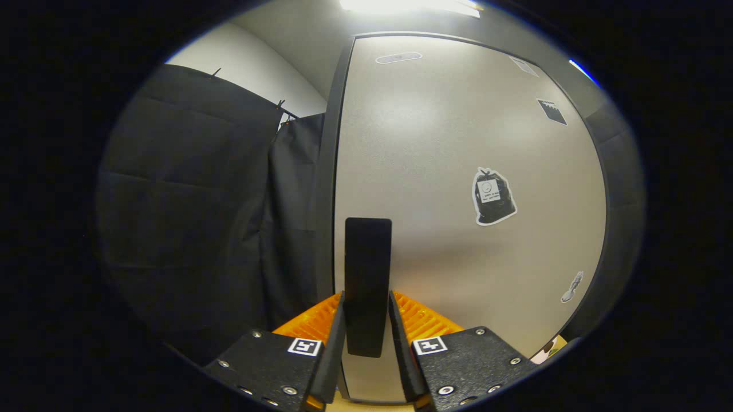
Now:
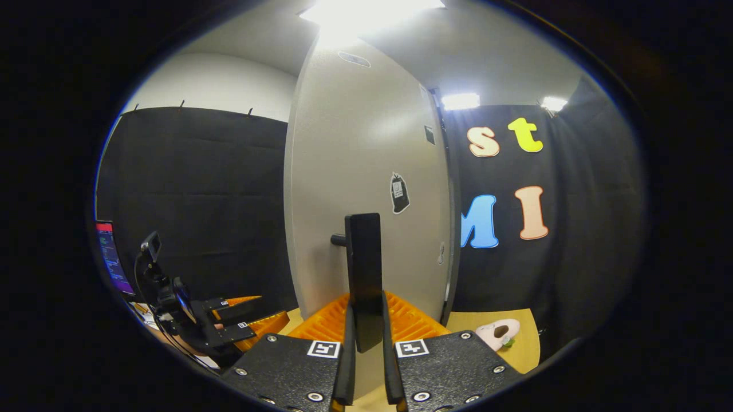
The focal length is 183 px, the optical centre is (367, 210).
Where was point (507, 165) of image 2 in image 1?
hidden
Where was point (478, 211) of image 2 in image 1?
hidden
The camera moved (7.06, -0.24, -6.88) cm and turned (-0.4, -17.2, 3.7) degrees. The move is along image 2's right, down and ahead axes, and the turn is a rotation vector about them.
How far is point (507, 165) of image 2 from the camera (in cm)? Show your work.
Match in image 1: hidden, so can't triangulate
Depth ~ 71.5 cm
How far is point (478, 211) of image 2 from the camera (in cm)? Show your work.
Match in image 1: hidden, so can't triangulate
Depth ~ 77.2 cm
